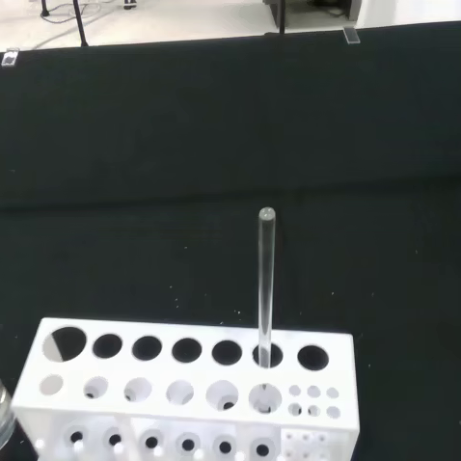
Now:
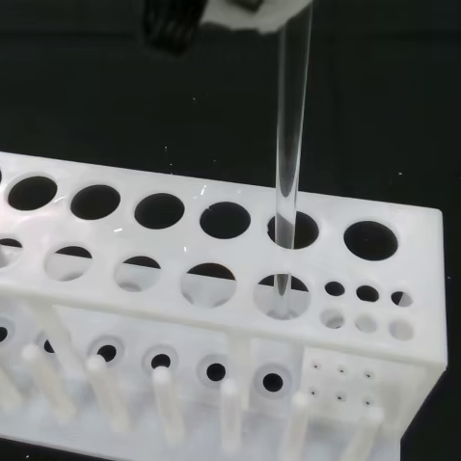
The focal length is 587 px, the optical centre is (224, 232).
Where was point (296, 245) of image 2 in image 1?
[271, 365]
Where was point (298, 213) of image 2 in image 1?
[271, 345]
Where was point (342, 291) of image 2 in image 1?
[299, 391]
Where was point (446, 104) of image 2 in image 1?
[360, 238]
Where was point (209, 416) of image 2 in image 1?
out of view
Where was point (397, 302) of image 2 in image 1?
[330, 395]
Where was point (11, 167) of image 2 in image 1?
[91, 329]
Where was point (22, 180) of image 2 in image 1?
[99, 337]
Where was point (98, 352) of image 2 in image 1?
[146, 442]
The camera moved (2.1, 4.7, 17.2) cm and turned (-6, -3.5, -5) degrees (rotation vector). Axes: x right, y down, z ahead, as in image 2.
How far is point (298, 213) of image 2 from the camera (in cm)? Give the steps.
Same point in image 1: (271, 345)
Lens distortion: small
With the camera's turn undone = (271, 345) rotated by (6, 3.5, 5) degrees = (299, 288)
Disparity in y = 288 − 213 = 75 px
Pixels from centre = 288 − 232 = 56 px
Depth = (focal length × move down − pixels from centre × move ahead) ÷ disparity = (587 × 4.7 − 56 × 17.2) ÷ 75 = (2758.9 − 963.2) ÷ 75 = 1795.7 ÷ 75 = 23.9 cm
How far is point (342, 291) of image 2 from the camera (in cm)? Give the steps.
Same point in image 1: (299, 391)
Lens distortion: small
With the camera's turn undone = (299, 391) rotated by (6, 3.5, 5) degrees = (322, 335)
Disparity in y = 335 − 291 = 44 px
Pixels from centre = 335 − 232 = 103 px
Depth = (focal length × move down − pixels from centre × move ahead) ÷ disparity = (587 × 4.7 − 103 × 17.2) ÷ 44 = (2758.9 − 1771.6) ÷ 44 = 987.3 ÷ 44 = 22.4 cm
